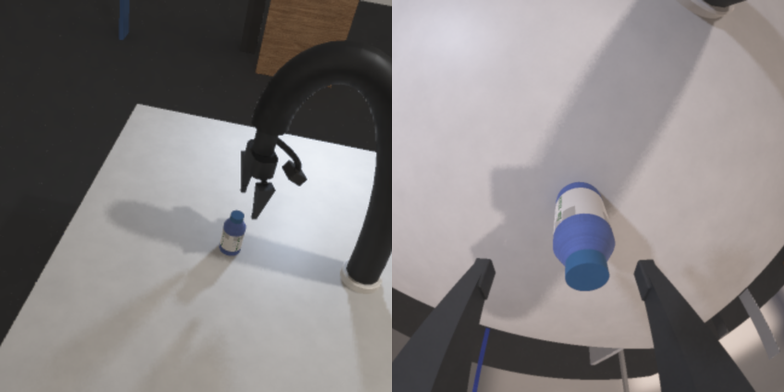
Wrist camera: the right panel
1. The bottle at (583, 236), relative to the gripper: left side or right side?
right
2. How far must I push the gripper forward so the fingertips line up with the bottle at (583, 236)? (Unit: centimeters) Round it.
4
